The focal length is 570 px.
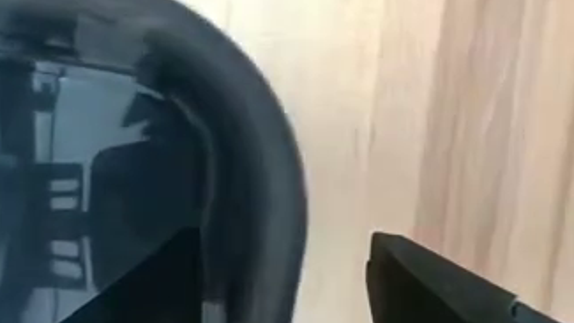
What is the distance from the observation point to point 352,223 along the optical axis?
195 millimetres

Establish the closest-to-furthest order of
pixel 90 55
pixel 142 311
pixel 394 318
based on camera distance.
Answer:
1. pixel 142 311
2. pixel 394 318
3. pixel 90 55

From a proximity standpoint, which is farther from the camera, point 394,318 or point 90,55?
point 90,55

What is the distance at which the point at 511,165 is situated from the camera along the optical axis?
200 mm

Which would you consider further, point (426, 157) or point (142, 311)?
point (426, 157)

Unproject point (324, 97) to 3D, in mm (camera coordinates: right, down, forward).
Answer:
(12, -21, 190)

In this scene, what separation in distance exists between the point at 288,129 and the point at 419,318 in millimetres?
108

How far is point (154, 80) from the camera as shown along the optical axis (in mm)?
174

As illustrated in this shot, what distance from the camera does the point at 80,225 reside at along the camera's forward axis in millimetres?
177

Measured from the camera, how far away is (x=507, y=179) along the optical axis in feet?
0.657

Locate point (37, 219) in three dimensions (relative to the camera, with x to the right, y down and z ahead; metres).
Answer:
(-0.079, 0.018, 0.174)

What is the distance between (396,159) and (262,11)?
0.217 ft

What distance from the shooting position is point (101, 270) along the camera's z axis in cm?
17.9

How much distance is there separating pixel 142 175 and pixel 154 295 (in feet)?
0.352

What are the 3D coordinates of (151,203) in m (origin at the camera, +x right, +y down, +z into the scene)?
(-0.043, 0.013, 0.179)

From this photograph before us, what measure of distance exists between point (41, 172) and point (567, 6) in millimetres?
181

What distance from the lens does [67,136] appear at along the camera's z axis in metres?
0.173

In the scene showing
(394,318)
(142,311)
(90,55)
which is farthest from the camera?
(90,55)

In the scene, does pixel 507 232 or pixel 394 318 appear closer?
pixel 394 318

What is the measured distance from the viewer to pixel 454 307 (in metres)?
0.075

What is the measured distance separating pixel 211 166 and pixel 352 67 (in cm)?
5.7

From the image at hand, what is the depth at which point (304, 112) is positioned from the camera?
0.621 feet

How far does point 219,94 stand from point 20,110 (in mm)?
62
